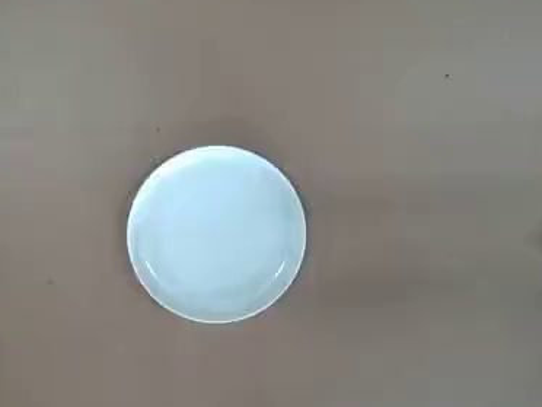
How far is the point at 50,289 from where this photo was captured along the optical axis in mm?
580

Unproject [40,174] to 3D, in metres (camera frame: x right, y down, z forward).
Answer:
(-0.238, -0.031, 0.567)

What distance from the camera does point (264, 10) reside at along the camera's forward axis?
0.585m

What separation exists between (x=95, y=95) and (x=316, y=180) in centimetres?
24.3

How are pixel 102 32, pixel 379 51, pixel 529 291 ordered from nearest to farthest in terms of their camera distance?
1. pixel 102 32
2. pixel 379 51
3. pixel 529 291

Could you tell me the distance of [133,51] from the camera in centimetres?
56.9

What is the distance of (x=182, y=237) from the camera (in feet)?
1.920

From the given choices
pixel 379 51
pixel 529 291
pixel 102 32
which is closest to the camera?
pixel 102 32

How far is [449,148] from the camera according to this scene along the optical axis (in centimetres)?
62.7

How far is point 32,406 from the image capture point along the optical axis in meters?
0.589

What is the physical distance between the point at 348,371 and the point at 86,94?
1.353 feet

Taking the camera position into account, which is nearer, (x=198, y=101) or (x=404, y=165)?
(x=198, y=101)

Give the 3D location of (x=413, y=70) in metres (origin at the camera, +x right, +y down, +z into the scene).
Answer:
(0.141, -0.132, 0.613)

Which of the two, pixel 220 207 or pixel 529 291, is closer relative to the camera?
pixel 220 207

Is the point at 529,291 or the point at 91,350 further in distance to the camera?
the point at 529,291

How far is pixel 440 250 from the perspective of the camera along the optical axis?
63.8 cm

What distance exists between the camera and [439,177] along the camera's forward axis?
629mm

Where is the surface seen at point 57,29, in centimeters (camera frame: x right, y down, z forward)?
(-21.1, -17.1, 55.7)

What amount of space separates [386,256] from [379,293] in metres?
0.043

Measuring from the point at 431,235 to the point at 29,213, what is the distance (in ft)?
1.410

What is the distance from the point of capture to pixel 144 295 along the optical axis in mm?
595

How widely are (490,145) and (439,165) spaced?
5.7 cm

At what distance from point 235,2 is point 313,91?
11.7cm
